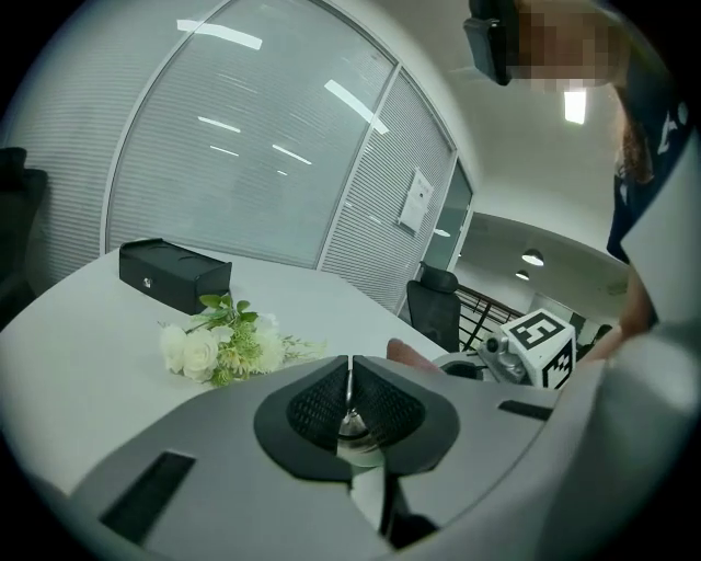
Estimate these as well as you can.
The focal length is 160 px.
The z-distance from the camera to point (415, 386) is 6.2 cm.
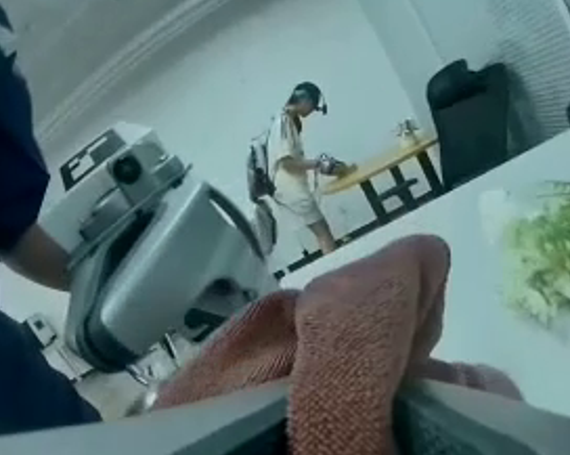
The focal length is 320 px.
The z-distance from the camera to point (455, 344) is 21.6 cm.
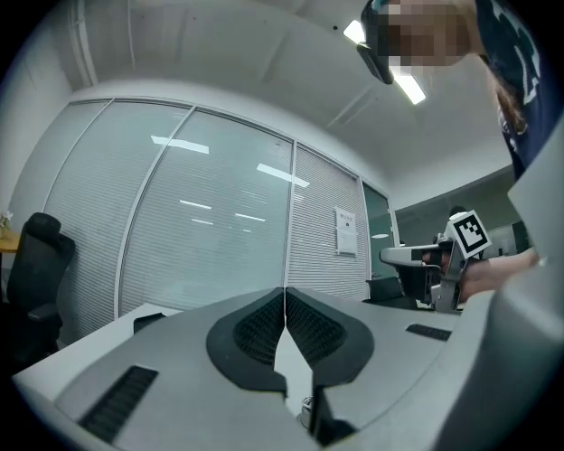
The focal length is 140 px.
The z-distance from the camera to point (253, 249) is 90.8 cm.
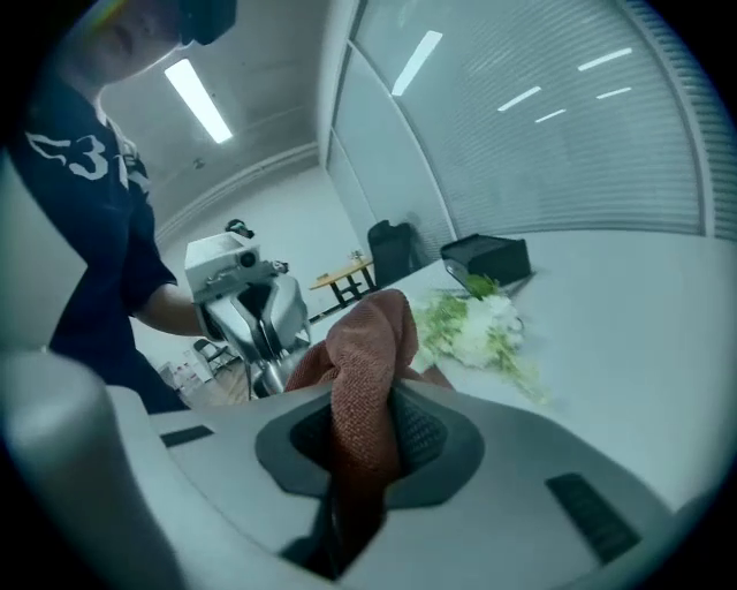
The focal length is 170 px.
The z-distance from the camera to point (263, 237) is 265.1 cm.
